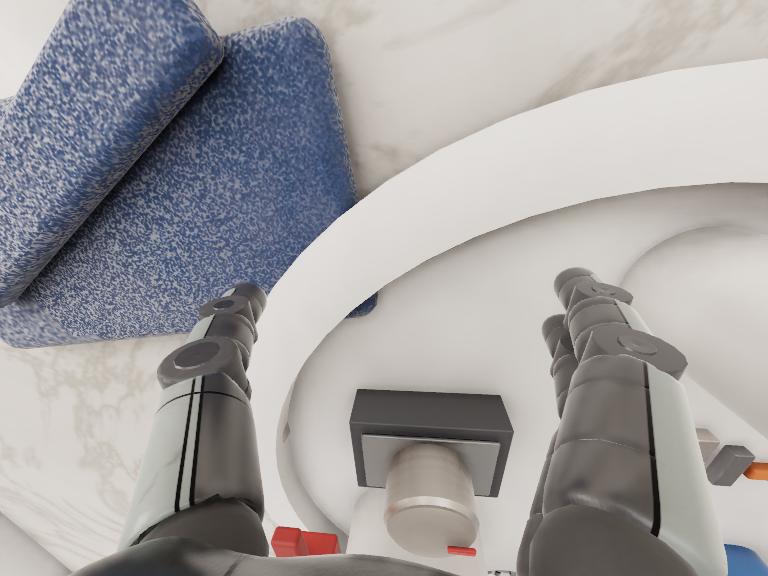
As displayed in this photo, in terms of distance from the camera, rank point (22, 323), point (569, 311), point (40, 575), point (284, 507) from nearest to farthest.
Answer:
point (569, 311)
point (22, 323)
point (284, 507)
point (40, 575)

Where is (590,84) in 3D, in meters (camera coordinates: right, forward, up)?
(0.116, 0.152, 0.115)

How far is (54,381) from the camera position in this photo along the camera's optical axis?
311 mm

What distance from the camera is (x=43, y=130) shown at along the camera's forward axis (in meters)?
0.14

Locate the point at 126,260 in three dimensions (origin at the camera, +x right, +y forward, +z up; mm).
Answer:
(-187, 196, 20)

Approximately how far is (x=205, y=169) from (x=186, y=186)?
0.061ft

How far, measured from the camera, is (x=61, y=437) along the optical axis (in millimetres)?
361

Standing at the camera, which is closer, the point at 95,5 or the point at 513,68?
the point at 95,5

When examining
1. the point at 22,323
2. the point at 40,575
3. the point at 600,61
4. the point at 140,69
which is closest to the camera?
the point at 140,69

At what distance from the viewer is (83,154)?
144mm

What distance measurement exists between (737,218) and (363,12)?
0.25 m

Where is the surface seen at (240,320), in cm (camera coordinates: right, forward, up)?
(-5.5, 10.2, -1.2)

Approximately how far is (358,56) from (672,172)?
176 millimetres

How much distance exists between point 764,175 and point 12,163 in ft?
1.28

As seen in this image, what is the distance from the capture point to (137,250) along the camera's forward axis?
191mm

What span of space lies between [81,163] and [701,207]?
1.163 ft

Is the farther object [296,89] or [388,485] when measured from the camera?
[388,485]

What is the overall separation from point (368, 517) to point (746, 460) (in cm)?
34.7

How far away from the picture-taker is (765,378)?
0.11 metres

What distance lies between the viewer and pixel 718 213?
16.1 cm

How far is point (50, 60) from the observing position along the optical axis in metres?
0.13

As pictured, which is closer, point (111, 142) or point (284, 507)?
point (111, 142)

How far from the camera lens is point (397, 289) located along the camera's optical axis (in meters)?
0.20
